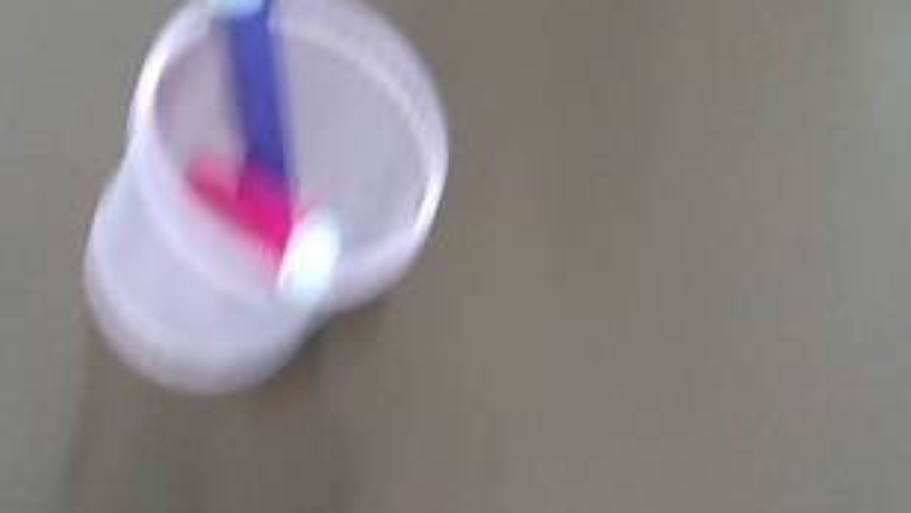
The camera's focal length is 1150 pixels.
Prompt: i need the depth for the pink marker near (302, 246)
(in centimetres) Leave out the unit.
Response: 31.6

